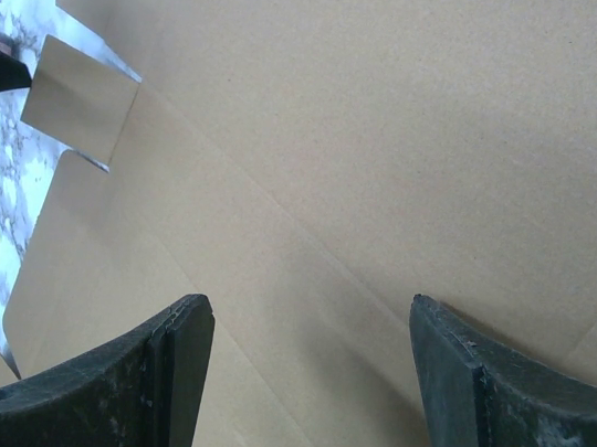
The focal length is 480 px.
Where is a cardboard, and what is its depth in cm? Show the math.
Pixel: (81, 95)
Edge pixels: (34, 77), (122, 123)
Span in pixels = sqrt((122 - 34)^2 + (123 - 77)^2) = 99 px
Physical span: about 5.6 cm
Depth = focal length * physical span / span in pixels = 480 * 5.6 / 99 = 27.2 cm
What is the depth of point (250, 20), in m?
0.219
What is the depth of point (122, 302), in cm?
27.0
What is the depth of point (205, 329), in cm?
14.0
